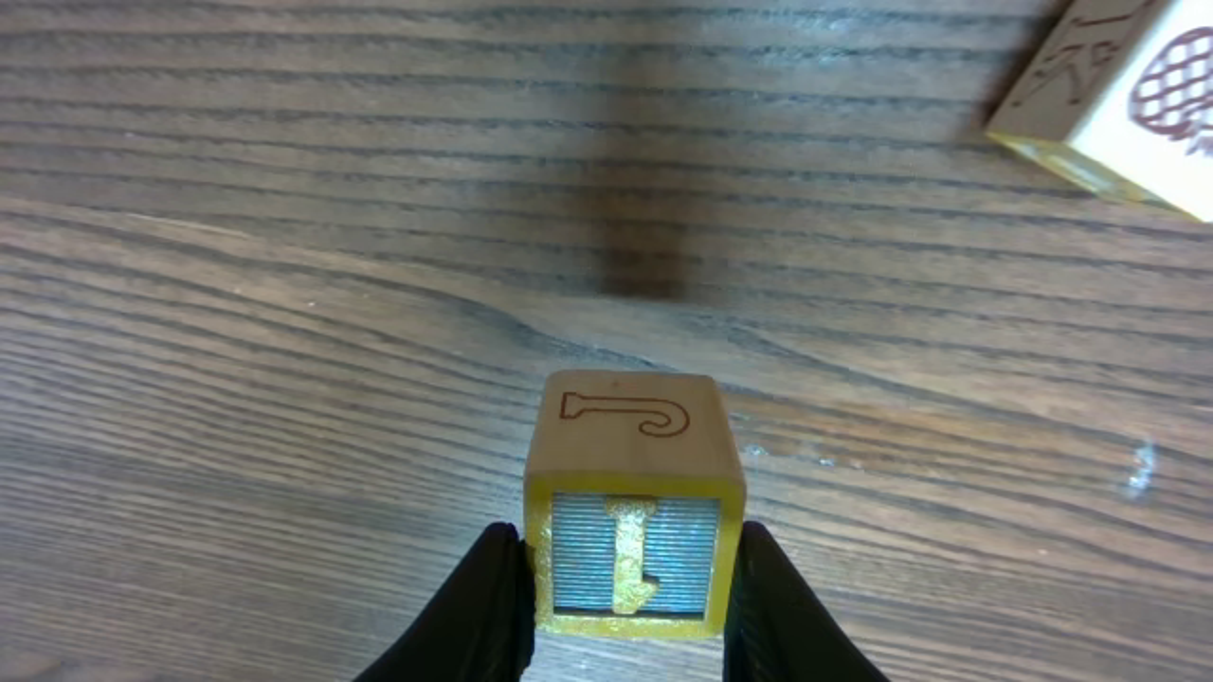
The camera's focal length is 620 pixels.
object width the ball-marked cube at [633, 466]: 3.0cm.
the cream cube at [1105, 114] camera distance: 9.6cm.
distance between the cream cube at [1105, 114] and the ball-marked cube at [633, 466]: 9.2cm.
